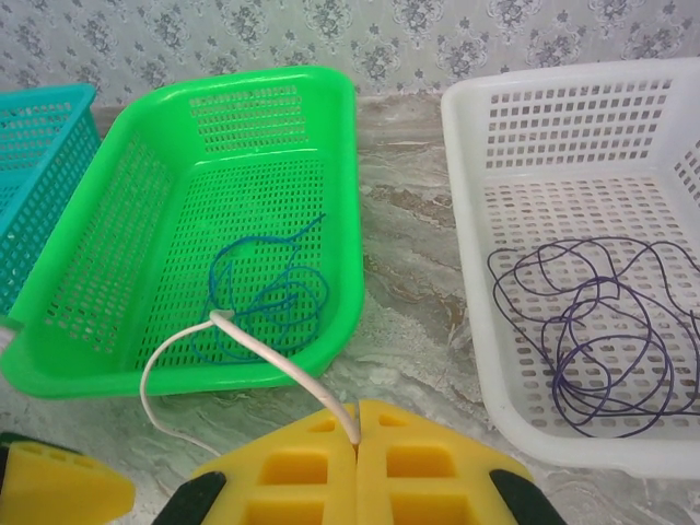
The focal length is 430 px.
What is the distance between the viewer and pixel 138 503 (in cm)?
31.4

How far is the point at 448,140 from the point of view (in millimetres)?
357

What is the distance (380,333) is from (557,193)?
239 millimetres

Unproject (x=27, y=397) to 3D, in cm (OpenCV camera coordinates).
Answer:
(-29.1, 12.1, 38.0)

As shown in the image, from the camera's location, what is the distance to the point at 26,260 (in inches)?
15.65

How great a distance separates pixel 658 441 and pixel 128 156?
49.8 cm

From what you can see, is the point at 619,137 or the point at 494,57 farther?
the point at 494,57

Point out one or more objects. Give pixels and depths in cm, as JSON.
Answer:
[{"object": "white basket", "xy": [471, 218], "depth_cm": 30.4}, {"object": "green basket", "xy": [263, 82], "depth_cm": 48.4}]

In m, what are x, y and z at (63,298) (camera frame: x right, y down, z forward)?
(-0.233, 0.028, 0.343)

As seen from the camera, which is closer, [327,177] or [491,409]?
[491,409]

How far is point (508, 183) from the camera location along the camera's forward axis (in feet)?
1.49

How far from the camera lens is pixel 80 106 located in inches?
18.72

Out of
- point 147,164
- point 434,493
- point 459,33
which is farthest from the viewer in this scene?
point 459,33

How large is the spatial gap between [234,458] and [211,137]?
0.52 m

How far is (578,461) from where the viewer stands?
0.20m

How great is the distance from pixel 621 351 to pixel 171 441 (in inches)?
14.29

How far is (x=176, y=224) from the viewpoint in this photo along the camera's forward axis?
1.596 ft

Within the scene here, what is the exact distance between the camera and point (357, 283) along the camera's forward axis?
289 millimetres
